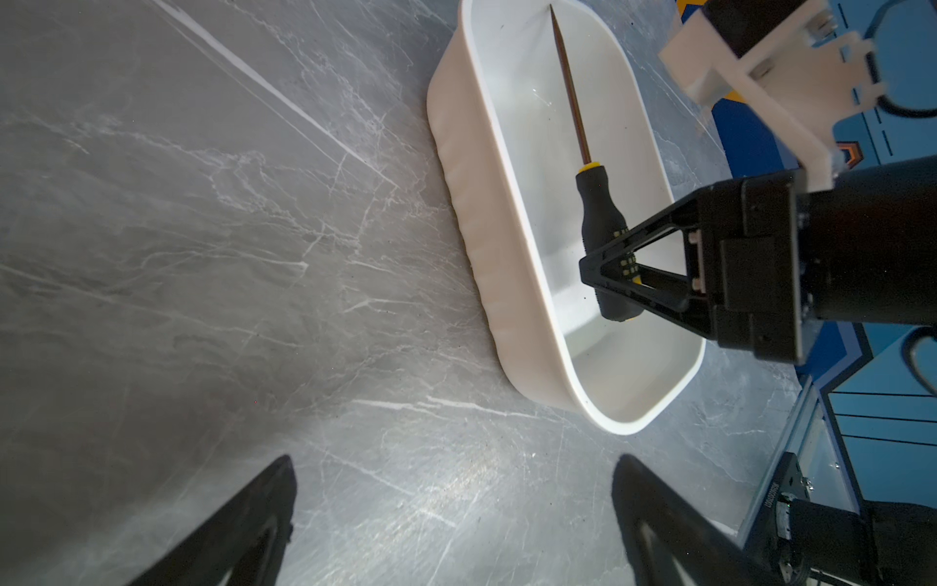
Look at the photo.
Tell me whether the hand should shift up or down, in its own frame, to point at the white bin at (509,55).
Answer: Move up.
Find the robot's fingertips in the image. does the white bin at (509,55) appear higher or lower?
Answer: The white bin at (509,55) is higher in the image.
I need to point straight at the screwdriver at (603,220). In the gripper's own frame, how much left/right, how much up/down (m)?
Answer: Go 0.088 metres right and 0.031 metres up.
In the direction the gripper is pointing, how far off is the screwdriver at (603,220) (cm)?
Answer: I'd say 14.0 centimetres.
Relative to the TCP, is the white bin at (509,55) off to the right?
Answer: yep
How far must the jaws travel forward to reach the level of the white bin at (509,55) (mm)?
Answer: It's 212 millimetres.
